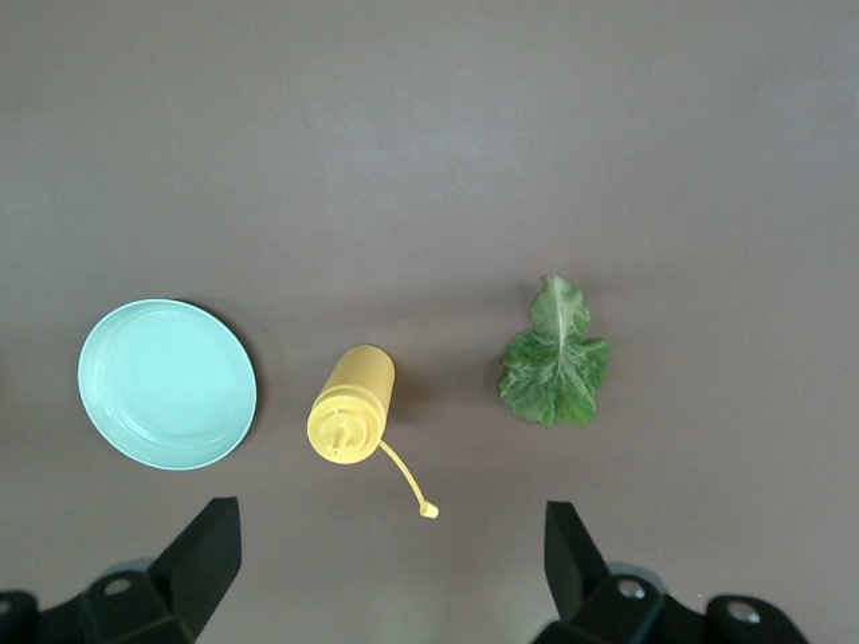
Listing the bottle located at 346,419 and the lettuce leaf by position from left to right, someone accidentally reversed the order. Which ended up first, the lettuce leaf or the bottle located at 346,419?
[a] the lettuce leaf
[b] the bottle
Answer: a
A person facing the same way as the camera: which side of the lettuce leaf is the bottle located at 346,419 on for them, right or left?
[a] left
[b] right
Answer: a
